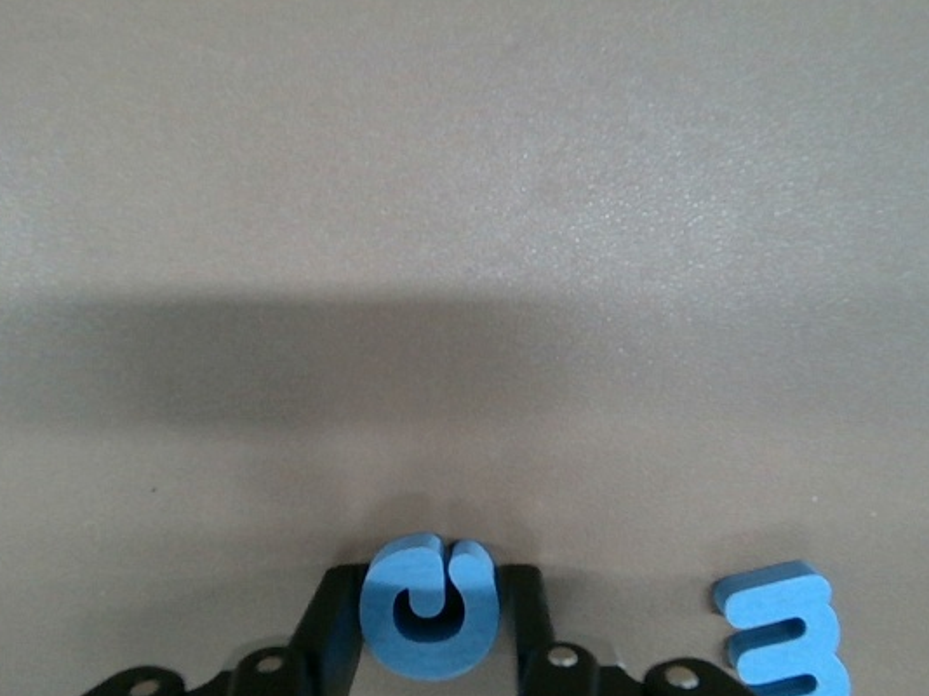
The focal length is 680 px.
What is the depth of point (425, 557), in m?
0.144
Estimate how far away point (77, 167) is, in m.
0.143
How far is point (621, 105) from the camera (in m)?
0.142
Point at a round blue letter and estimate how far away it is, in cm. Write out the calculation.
Location: (430, 609)
Edge pixels: (429, 535), (429, 681)
Size in pixels = 681 - 535 = 146 px
Real size: about 3.2 cm
Depth = focal length * real size / size in pixels = 680 * 3.2 / 146 = 14.9 cm
